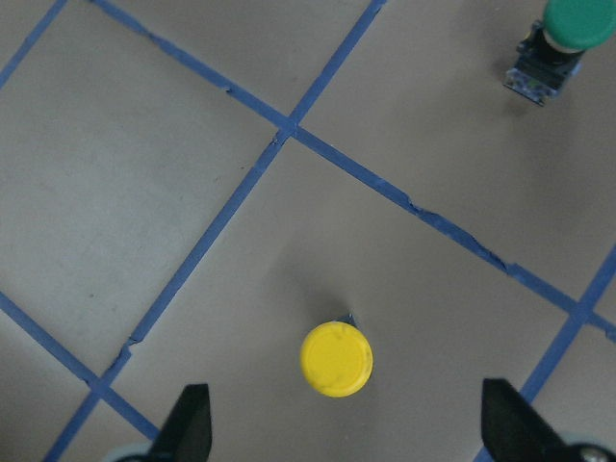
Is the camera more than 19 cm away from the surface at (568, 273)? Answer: Yep.
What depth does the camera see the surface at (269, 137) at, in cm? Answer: I'd say 34.2 cm.
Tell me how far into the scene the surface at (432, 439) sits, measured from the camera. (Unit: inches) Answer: Maybe 11.6 in.
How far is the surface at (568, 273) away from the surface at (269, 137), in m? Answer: Estimated: 0.230 m.
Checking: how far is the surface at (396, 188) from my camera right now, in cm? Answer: Roughly 32.1 cm from the viewpoint.
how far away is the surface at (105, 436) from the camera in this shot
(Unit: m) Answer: Maybe 0.327 m.
